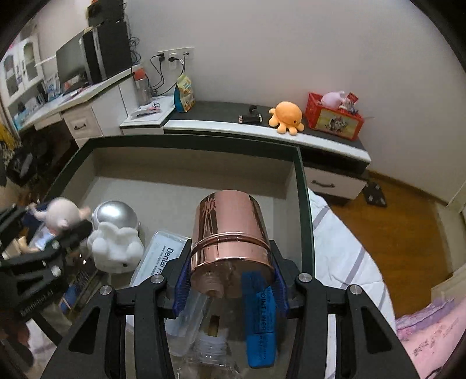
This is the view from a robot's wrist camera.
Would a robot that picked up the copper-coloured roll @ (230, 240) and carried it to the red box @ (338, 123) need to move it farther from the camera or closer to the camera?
Farther
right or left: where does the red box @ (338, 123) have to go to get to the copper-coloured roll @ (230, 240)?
Left
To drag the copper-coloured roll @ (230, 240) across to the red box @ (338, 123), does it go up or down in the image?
Up
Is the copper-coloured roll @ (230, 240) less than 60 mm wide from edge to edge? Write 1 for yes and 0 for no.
1
